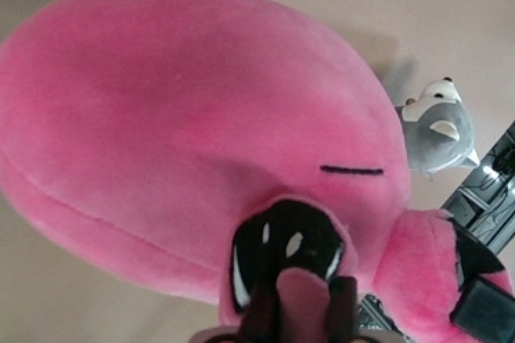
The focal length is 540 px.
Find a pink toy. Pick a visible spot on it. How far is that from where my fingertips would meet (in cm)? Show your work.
Where the fingertips would meet: at (305, 327), depth ≈ 16.4 cm
Pink toy: at (183, 129), depth ≈ 18.7 cm
Ahead = object depth - fingertip depth = 18.7 - 16.4 = 2.3 cm
Right of the fingertips ≈ -4.4 cm
Down from the fingertips ≈ -6.1 cm
Distance = sqrt(ahead^2 + right^2 + down^2) = sqrt(2.3^2 + (-4.4)^2 + (-6.1)^2) = 7.9 cm
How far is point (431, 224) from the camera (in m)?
0.273
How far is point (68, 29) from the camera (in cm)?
19.3
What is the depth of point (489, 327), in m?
0.285
